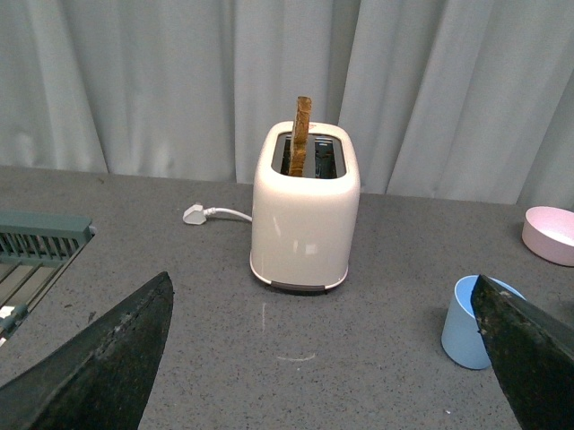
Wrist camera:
The camera depth at the spot at pixel (x=261, y=32) is 0.571 m.
A straight line from the spot at pixel (x=398, y=152) to the spot at pixel (x=261, y=32) would be 0.323 m long.
In this image, the depth of the spot at pixel (x=184, y=203) is roughly 0.656 m.
Relative to the camera, the spot at pixel (x=278, y=44) sits at a depth of 0.579 m.
The camera is separated from the spot at pixel (x=150, y=125) by 0.686 m.
Between the spot at pixel (x=425, y=227) and the spot at pixel (x=150, y=125), the distance is 0.548 m.
The camera sees the spot at pixel (x=398, y=152) at a depth of 0.675 m.
The actual distance between the spot at pixel (x=66, y=149) and the spot at pixel (x=184, y=203) is close to 0.286 m.
